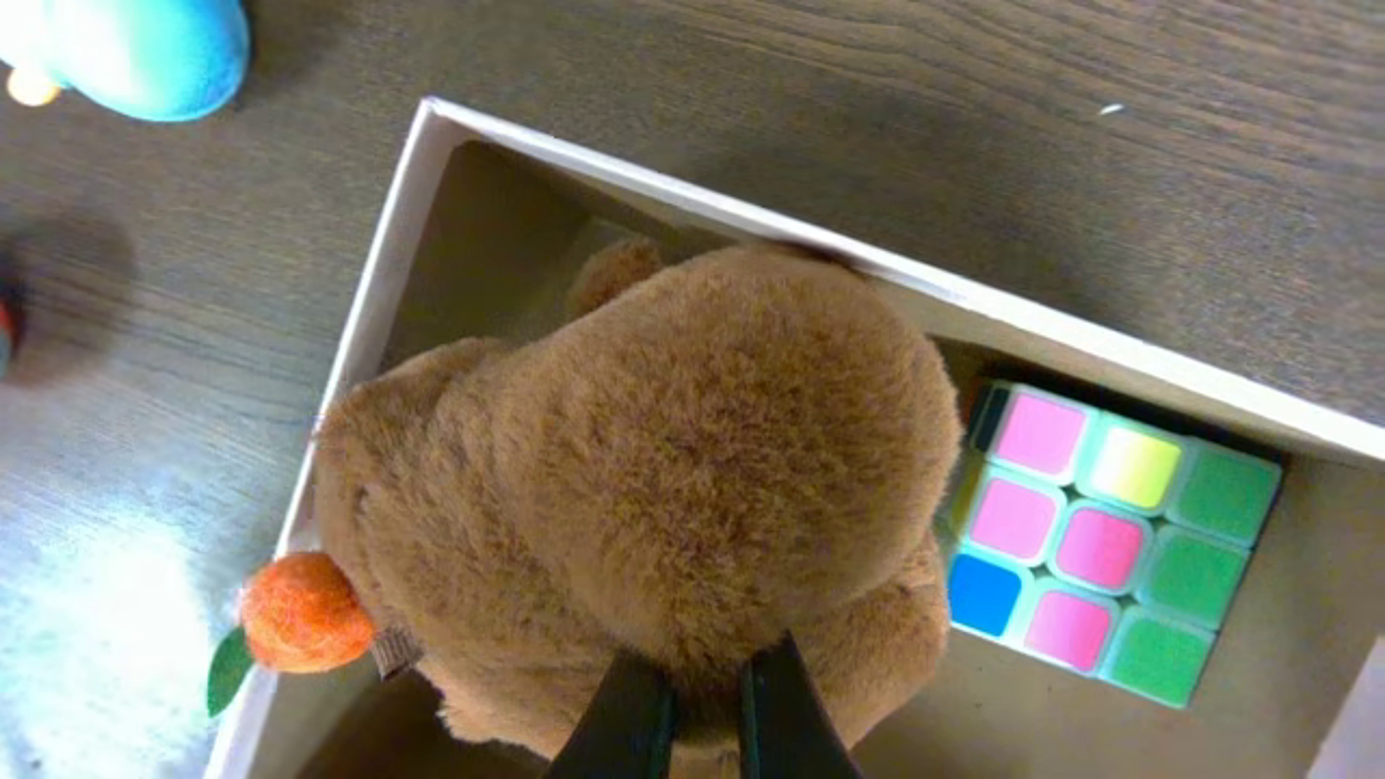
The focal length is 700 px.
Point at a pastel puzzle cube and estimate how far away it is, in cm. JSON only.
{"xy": [1031, 425], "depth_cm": 15.3}
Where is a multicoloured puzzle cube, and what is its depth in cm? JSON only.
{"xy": [1109, 511], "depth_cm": 15.0}
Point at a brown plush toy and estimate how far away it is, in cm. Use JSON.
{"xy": [641, 485], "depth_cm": 8.1}
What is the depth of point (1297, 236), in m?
0.194
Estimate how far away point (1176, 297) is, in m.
0.200
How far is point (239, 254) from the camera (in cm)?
25.5
